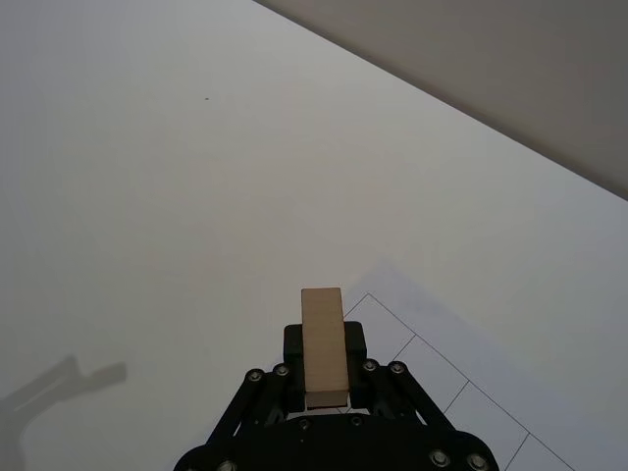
Prompt: Please determine whether the stamp seen at column 323, row 345 is closer to the camera than the surface at column 392, row 138. (Y/N)
Response: Y.

Prompt: How far does the camera sit from the surface at column 61, row 112? (in cm)
Response: 34.4 centimetres.

Prompt: If I'm looking through this camera, how far away is the surface at column 491, row 302? (in cm)
Response: 24.3 centimetres.

Prompt: in the picture how much farther away the surface at column 38, row 395 is than the surface at column 396, row 392
(in cm)
Response: 7.6 centimetres.

Prompt: How far is the surface at column 94, row 418 from me, looking through this camera? (in cm)
Response: 21.4 centimetres.

